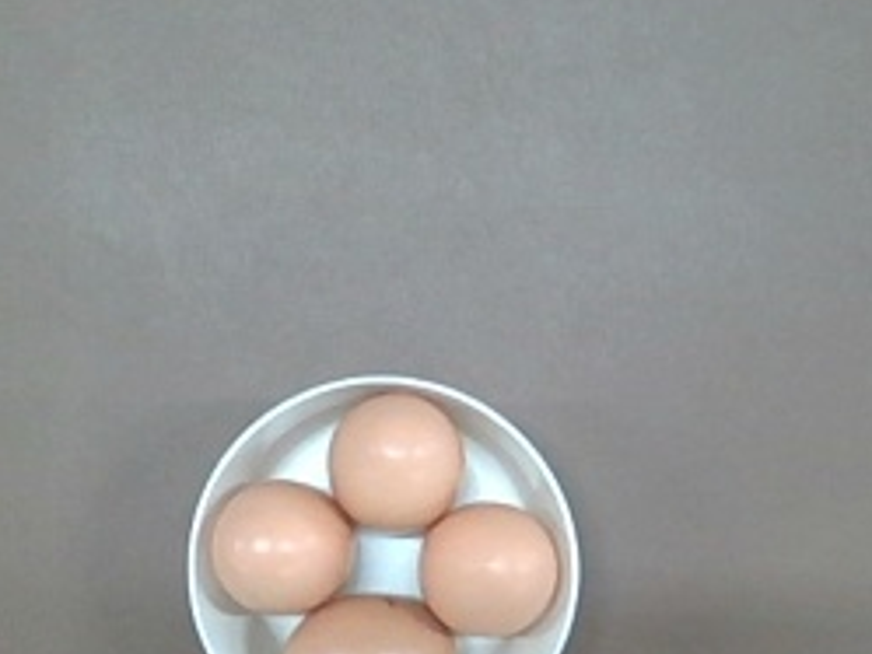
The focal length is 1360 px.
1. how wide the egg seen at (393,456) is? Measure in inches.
approximately 1.6in
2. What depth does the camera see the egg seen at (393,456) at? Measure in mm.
approximately 404mm
